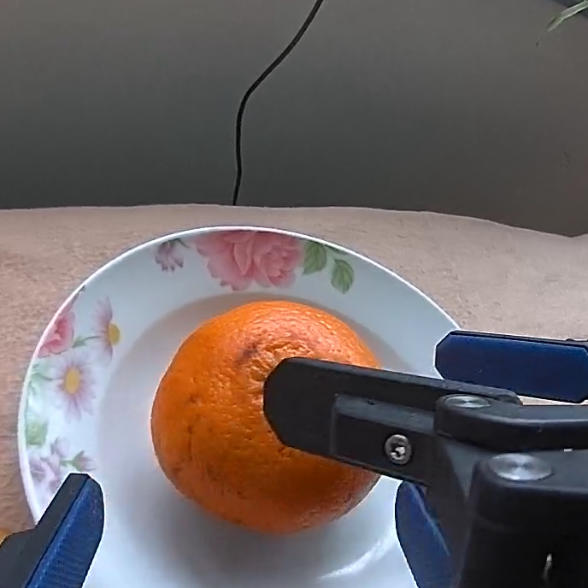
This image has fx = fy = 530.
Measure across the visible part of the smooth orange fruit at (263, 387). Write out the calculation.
Physical size ≈ 6.7 cm
Edges: (262, 531), (265, 301)
Size in pixels = sqrt((265 - 262)^2 + (531 - 301)^2) = 230 px
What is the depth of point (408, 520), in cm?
10.4
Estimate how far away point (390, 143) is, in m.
0.439
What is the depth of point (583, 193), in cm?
56.8
